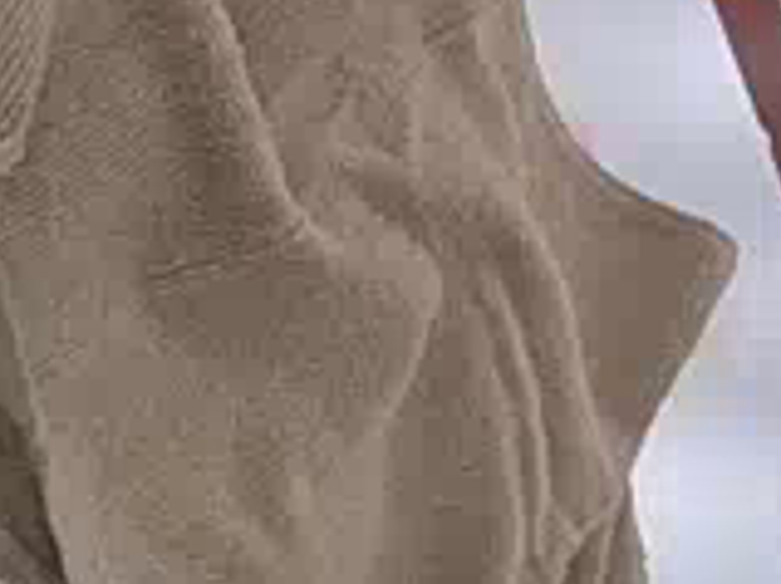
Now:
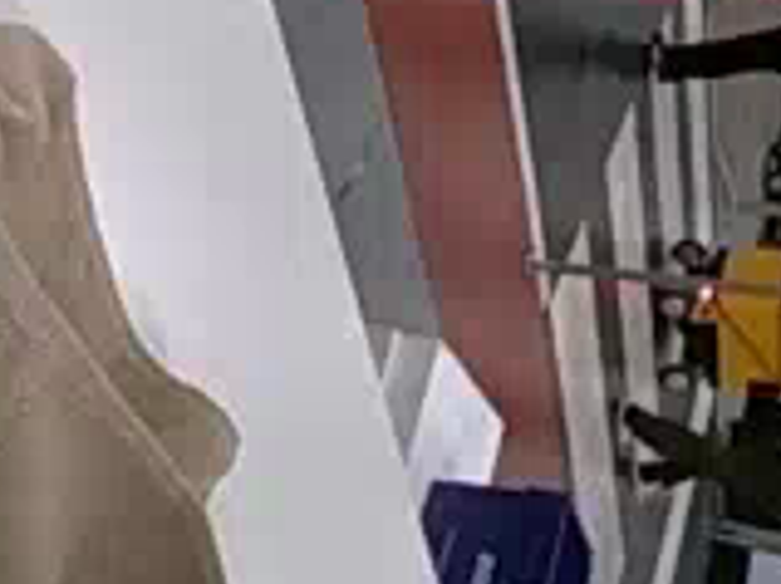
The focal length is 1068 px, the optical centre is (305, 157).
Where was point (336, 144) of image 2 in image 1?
out of view
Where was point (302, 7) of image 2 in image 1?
out of view
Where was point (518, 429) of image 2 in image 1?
out of view
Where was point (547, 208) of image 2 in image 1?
out of view
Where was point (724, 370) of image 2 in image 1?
out of view
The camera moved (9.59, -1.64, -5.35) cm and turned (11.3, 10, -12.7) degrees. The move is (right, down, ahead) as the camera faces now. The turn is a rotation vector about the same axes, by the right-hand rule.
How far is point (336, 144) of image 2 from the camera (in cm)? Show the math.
Same point in image 1: out of view, so can't triangulate
Estimated depth ≈ 242.2 cm
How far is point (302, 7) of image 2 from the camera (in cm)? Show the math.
Same point in image 1: out of view, so can't triangulate
Estimated depth ≈ 225.3 cm
